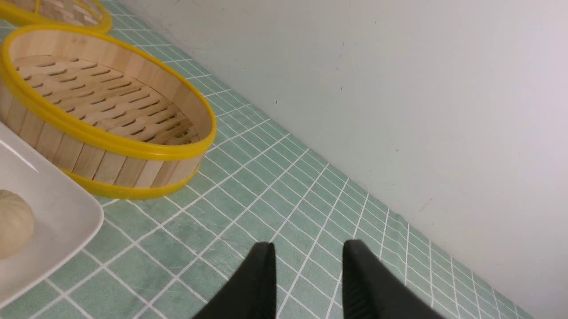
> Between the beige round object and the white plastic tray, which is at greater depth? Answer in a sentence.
Between the beige round object and the white plastic tray, the object deeper in the scene is the white plastic tray.
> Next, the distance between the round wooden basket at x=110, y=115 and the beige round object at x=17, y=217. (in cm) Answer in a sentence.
The beige round object at x=17, y=217 lies at a distance from the round wooden basket at x=110, y=115 of about 20.5 cm.
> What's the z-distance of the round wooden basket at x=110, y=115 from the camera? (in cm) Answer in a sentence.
Seen from the camera, the round wooden basket at x=110, y=115 lies at a depth of 45.2 cm.
